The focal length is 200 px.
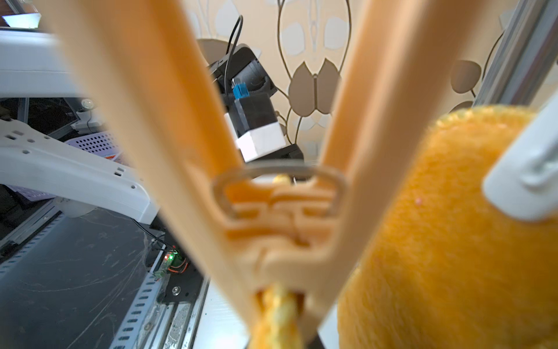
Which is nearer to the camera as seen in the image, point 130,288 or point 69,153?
point 69,153

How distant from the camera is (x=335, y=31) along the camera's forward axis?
0.47 metres

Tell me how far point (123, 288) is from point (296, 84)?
1.883ft

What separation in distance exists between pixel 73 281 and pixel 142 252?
131 millimetres

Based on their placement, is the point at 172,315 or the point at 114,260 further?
the point at 114,260

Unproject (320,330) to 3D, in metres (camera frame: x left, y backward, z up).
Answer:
(-0.053, -0.280, -0.213)

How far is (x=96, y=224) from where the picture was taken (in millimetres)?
516

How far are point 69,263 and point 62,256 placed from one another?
0.04m

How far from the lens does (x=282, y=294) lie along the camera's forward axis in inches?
2.05

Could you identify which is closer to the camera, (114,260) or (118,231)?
(114,260)

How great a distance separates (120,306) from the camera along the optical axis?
1.141 feet

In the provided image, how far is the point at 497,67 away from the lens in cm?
48.8

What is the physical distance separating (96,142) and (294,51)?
895 mm

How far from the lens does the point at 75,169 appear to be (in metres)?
0.27

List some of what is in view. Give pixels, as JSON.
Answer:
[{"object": "peach clip", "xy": [280, 235]}]

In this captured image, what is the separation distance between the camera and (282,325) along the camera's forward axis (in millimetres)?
61

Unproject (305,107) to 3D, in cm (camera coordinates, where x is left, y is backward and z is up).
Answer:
(-6.3, -57.3, 17.3)

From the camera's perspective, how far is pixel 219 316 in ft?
1.05
